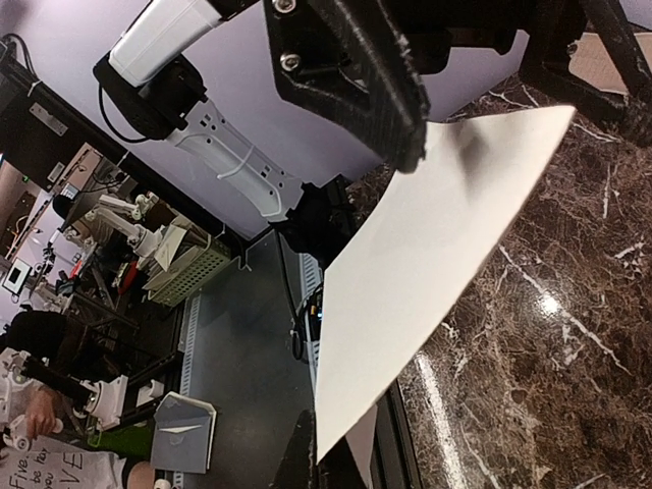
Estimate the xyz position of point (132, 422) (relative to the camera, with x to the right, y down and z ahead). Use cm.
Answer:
(-48.2, 46.4, 75.0)

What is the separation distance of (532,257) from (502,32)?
316mm

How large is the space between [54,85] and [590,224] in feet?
2.974

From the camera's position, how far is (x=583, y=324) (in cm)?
28.2

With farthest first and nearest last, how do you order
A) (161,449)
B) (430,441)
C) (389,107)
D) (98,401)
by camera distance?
(98,401), (161,449), (430,441), (389,107)

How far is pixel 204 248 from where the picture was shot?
2.596 feet

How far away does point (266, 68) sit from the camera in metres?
0.568

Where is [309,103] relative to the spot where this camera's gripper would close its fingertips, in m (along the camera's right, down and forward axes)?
(-0.003, -0.096, 0.010)

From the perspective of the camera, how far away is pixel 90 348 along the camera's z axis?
213.6 cm

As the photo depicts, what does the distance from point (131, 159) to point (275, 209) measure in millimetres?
385

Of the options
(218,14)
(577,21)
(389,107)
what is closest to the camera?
(389,107)

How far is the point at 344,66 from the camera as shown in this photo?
106 mm

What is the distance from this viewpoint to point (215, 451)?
519 millimetres

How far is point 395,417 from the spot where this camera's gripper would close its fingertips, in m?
0.328

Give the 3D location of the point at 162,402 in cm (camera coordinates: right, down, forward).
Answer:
(-32.1, 32.8, 63.0)

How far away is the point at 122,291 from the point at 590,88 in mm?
3220

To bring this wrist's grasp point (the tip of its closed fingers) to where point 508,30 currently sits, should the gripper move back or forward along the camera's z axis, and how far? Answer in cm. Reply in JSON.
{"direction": "forward", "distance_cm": 2.9}

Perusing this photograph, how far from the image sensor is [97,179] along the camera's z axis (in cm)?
80.8

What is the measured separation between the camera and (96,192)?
0.904 metres

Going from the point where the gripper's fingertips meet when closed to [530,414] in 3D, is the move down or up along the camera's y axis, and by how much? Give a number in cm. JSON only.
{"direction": "down", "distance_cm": 11.5}

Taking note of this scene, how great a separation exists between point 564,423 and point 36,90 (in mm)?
943

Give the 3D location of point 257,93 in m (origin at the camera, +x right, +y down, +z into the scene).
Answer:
(-0.109, -0.280, 0.597)

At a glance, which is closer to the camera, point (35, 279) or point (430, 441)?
point (430, 441)

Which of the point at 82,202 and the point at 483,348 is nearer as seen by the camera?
the point at 483,348

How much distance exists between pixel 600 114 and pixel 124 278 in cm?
315.1

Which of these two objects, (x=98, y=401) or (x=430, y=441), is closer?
(x=430, y=441)

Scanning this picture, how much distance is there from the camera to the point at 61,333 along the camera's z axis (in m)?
1.990
